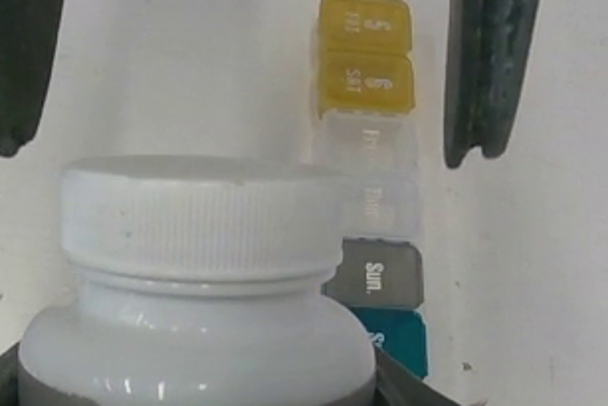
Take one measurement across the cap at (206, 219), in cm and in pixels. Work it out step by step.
True size ≈ 3.5 cm
Edge pixels: (62, 219), (341, 219)
Size in pixels = 341 − 62 = 279 px
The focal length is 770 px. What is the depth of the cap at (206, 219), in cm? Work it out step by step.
Distance from the camera = focal length × true size ÷ size in pixels = 770 × 3.5 ÷ 279 = 9.7 cm
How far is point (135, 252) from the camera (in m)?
0.09
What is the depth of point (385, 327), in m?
0.29
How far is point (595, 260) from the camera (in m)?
0.34
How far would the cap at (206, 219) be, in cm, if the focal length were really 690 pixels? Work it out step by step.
Distance from the camera = focal length × true size ÷ size in pixels = 690 × 3.5 ÷ 279 = 8.7 cm
